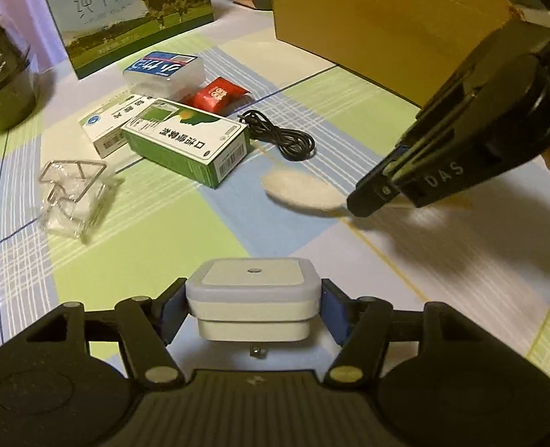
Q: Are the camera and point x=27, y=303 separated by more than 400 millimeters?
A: No.
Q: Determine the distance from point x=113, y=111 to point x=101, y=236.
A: About 151 millimeters.
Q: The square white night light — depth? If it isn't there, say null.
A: About 127 millimeters.
